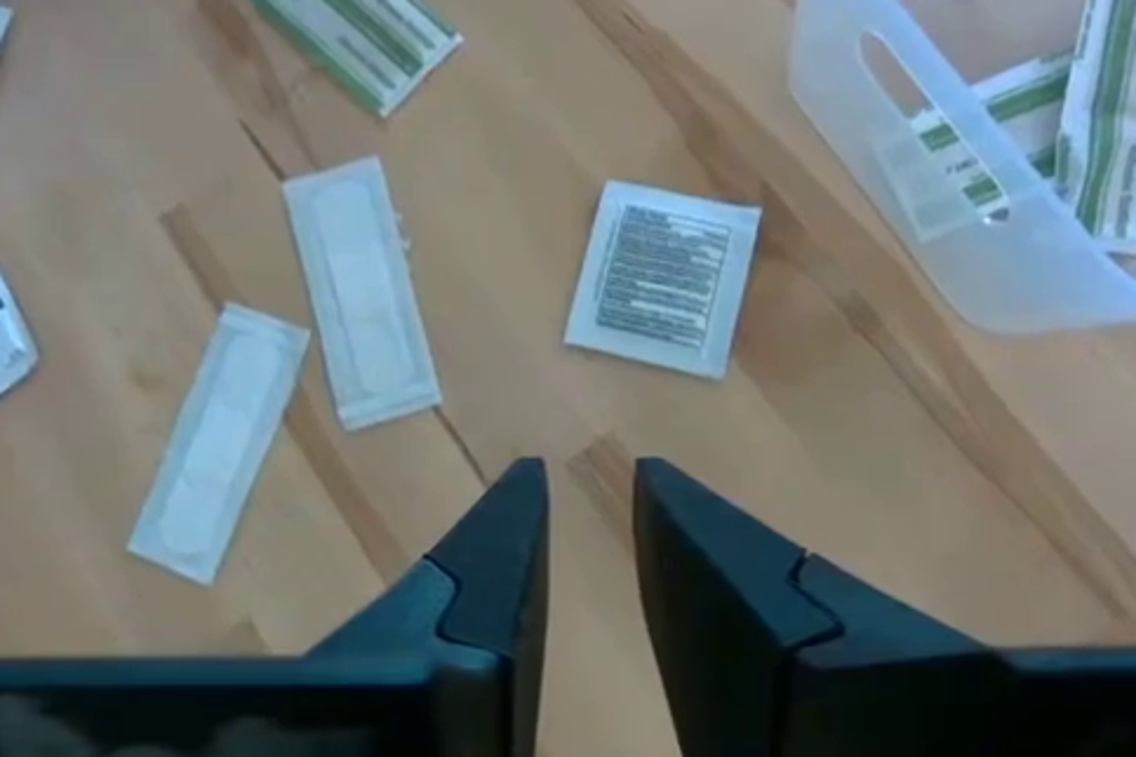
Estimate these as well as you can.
- Which side, left or right, should the arm veer to avoid clipping the green-and-white strip located at (x=1125, y=130)?
= left
- Suppose the white strip located at (x=257, y=349) gets flicked horizontally so it crosses the whole picture before leaving. Does it go right or left?
= right
- With image rows numbered from the top starting at zero, is the row number of the white strip located at (x=257, y=349) larger than that of the green-and-white strip located at (x=1125, y=130)?
= yes
